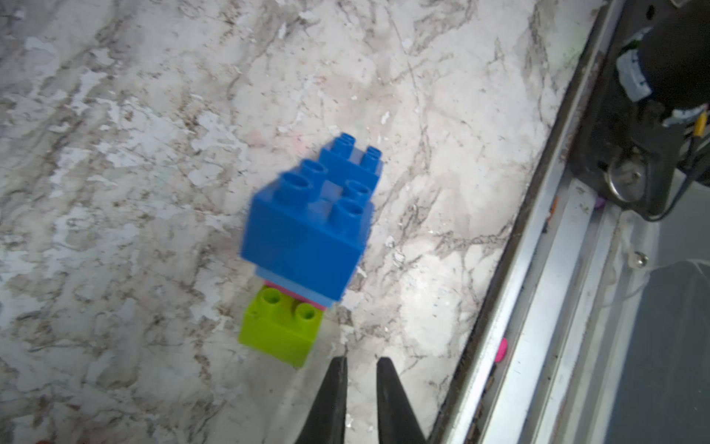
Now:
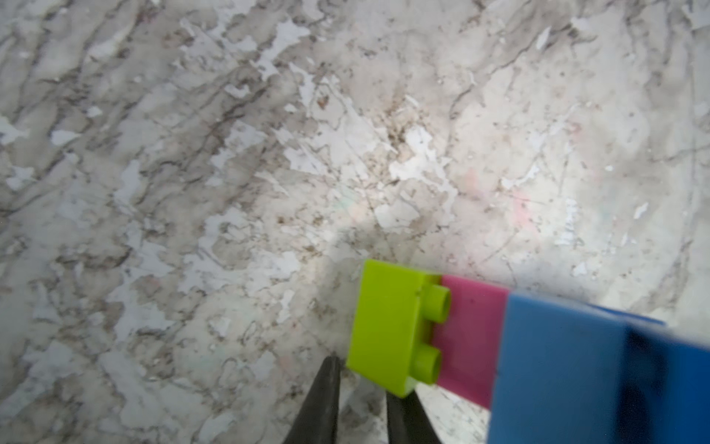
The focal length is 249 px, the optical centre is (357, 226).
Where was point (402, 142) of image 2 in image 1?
[196, 125]
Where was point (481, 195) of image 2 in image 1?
[266, 142]
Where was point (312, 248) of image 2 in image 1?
[145, 215]
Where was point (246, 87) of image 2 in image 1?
[66, 123]
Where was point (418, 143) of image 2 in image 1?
[208, 122]
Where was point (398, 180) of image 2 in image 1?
[200, 150]
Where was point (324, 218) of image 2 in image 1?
[150, 192]
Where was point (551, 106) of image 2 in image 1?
[300, 71]
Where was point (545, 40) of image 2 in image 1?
[284, 31]
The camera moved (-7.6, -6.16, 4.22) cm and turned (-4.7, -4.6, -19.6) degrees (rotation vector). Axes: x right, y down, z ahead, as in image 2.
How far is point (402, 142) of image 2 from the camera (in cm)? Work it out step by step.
Match in image 1: (196, 125)
Lens distortion: small
Corrected for the turn = (196, 125) rotated by (4.7, 4.6, 19.6) degrees = (262, 60)
Shift in x = 262 − 402 = -140 px
Pixels from centre = 262 − 357 = -95 px
Depth = (focal length × move right − pixels from centre × move ahead) / shift = (249 × (-7.6) − (-95) × 4.22) / (-140) = (-1892.4 − (-400.9)) / (-140) = -1491.5 / (-140) = 10.7 cm
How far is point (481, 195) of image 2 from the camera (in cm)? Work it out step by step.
Match in image 1: (266, 142)
Lens distortion: small
Corrected for the turn = (266, 142) rotated by (4.7, 4.6, 19.6) degrees = (322, 98)
Shift in x = 322 − 481 = -159 px
Pixels from centre = 322 − 357 = -35 px
Depth = (focal length × move right − pixels from centre × move ahead) / shift = (249 × (-7.6) − (-35) × 4.22) / (-159) = (-1892.4 − (-147.7)) / (-159) = -1744.7 / (-159) = 11.0 cm
